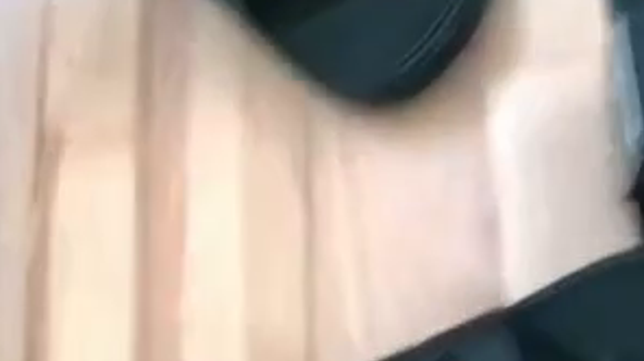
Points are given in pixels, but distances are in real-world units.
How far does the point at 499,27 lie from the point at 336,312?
120 mm

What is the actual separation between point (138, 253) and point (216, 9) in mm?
106

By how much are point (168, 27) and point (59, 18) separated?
0.192 feet

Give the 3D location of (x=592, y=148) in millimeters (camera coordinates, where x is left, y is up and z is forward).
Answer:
(-92, 11, 230)

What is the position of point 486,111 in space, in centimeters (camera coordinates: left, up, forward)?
(-5.9, 2.5, 25.1)

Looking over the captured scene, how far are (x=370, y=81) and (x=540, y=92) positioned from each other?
0.060 meters

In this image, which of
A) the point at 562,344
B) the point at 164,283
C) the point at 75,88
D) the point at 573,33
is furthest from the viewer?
the point at 75,88

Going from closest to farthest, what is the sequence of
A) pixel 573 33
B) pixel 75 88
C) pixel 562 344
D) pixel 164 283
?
pixel 562 344 < pixel 573 33 < pixel 164 283 < pixel 75 88

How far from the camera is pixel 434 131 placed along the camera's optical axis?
10.13 inches

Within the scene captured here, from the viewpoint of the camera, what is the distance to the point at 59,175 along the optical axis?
12.67 inches

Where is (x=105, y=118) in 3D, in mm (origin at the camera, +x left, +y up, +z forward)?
(87, 25, 322)

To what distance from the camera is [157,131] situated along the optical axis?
30.9cm

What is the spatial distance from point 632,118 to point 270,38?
0.128 meters

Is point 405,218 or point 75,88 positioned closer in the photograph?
point 405,218

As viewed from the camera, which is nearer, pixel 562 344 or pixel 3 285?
pixel 562 344

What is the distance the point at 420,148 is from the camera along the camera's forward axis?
0.257 m

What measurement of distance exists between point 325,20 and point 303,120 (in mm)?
43

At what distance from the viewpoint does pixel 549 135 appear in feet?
0.781

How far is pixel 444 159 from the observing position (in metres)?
0.252

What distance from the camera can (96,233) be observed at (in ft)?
0.996

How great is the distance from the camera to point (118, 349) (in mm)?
282

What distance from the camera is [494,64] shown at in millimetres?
256

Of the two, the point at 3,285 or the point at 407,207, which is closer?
the point at 407,207
